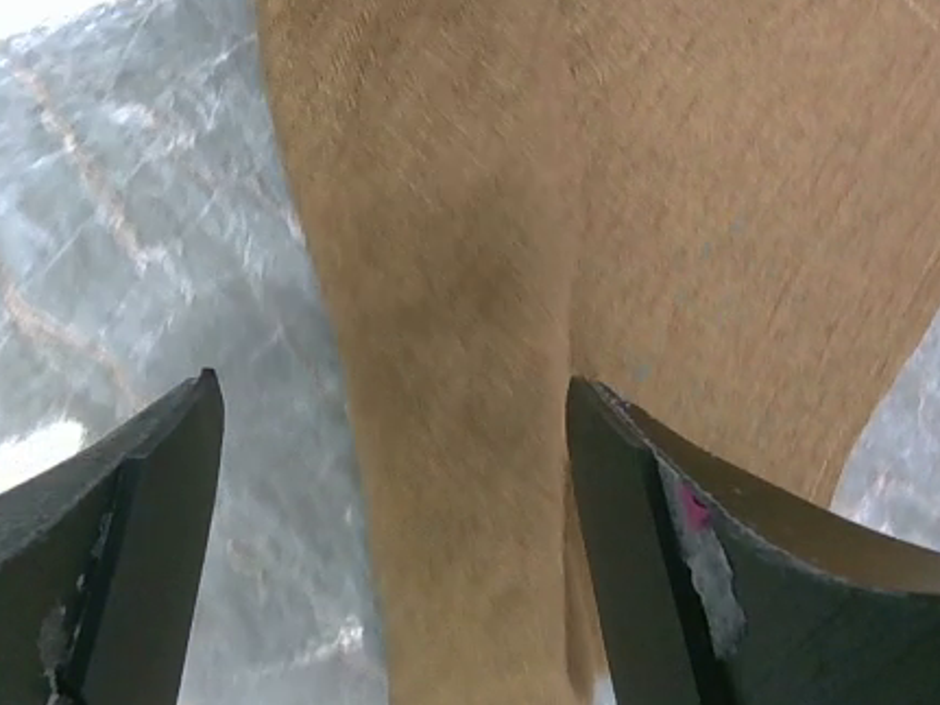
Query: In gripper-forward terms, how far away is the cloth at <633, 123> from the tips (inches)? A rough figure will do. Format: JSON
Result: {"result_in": 4}
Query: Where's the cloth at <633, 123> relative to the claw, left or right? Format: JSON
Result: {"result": "right"}
